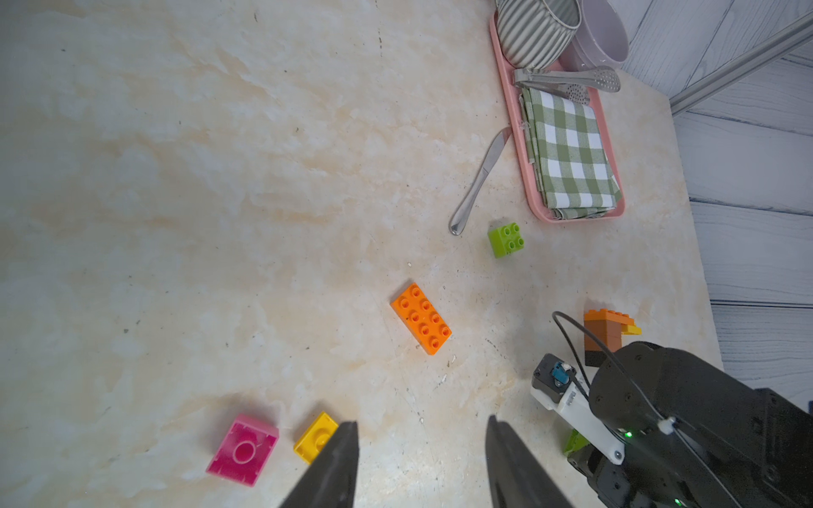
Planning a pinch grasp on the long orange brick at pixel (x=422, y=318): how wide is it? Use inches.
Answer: About 1.3 inches.
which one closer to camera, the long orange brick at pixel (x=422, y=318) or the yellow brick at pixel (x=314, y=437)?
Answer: The yellow brick.
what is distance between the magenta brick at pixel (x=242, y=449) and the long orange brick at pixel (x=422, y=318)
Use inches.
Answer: About 6.5 inches.
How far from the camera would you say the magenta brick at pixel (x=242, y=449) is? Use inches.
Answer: About 7.6 inches.
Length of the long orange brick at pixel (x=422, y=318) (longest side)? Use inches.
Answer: About 2.4 inches.
